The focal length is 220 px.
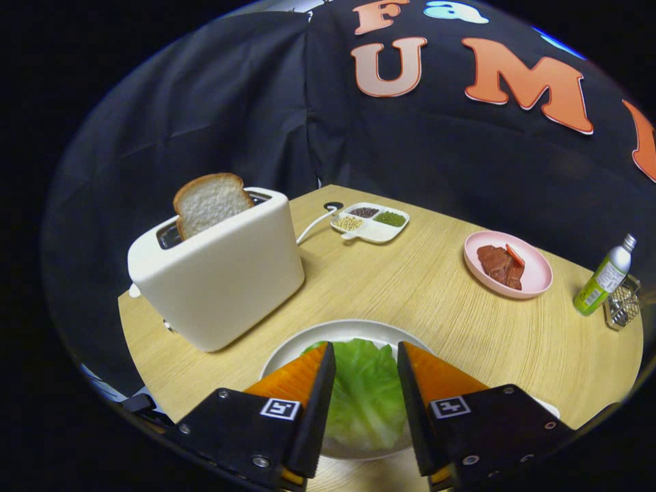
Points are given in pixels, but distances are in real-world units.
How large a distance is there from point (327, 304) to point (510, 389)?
28.1cm

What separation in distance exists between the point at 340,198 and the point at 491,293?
509mm

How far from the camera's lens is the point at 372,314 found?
0.294 m

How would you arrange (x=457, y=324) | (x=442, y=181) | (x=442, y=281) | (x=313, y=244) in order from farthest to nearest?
(x=442, y=181)
(x=313, y=244)
(x=442, y=281)
(x=457, y=324)

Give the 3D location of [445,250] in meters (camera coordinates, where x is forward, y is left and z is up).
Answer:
(0.403, -0.232, -0.009)

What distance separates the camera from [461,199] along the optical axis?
56.8 centimetres

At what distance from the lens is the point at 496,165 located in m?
0.428

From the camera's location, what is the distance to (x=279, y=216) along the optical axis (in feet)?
0.848

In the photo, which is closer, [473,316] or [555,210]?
[473,316]

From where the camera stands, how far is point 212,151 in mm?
716

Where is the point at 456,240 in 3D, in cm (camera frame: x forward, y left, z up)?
(43.0, -27.6, 1.7)

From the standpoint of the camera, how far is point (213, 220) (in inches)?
8.73

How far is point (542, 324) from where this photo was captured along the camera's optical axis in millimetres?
205

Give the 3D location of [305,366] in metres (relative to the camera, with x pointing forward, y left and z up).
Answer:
(0.112, 0.016, -0.079)

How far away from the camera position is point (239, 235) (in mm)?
221

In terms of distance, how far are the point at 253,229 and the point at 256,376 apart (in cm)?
19.9

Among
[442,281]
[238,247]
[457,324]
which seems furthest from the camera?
[442,281]

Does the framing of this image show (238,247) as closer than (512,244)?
Yes

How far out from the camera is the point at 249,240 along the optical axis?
234 mm

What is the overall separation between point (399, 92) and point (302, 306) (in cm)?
74.9

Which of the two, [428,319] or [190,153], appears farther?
[190,153]

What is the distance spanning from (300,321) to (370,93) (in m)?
0.837

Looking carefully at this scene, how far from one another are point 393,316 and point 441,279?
12.2cm
